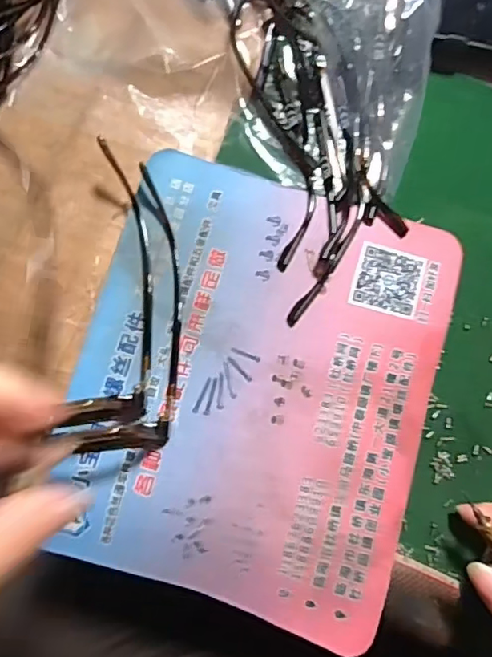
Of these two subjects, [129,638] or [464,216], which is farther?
[129,638]

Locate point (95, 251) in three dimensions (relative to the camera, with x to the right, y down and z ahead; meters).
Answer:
(-0.090, -0.047, 0.338)

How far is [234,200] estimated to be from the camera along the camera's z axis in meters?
0.33

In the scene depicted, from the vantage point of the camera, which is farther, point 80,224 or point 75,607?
point 75,607

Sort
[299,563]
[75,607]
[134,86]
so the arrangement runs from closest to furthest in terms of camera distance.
[299,563], [134,86], [75,607]

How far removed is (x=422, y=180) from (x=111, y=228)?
0.624 ft

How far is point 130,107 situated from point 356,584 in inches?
12.00

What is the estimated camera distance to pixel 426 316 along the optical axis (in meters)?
0.31

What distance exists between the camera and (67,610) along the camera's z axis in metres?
0.43

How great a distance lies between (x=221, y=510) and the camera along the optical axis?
313mm

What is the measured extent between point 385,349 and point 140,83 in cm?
22.2

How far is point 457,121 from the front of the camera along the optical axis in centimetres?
32.3

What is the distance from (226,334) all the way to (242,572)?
0.13 metres

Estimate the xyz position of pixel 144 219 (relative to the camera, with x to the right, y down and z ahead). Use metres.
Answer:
(-0.059, -0.065, 0.327)

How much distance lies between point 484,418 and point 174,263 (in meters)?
0.20

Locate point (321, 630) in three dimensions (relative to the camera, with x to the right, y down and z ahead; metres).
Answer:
(0.041, 0.157, 0.305)

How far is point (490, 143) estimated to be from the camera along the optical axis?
0.32 meters

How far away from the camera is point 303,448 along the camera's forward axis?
0.31 meters

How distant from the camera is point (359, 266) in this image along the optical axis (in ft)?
1.05

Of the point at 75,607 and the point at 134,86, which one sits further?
the point at 75,607

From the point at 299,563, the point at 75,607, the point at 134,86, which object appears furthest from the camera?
the point at 75,607

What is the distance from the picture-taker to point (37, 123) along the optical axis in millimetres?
344

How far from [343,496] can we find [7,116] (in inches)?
11.94
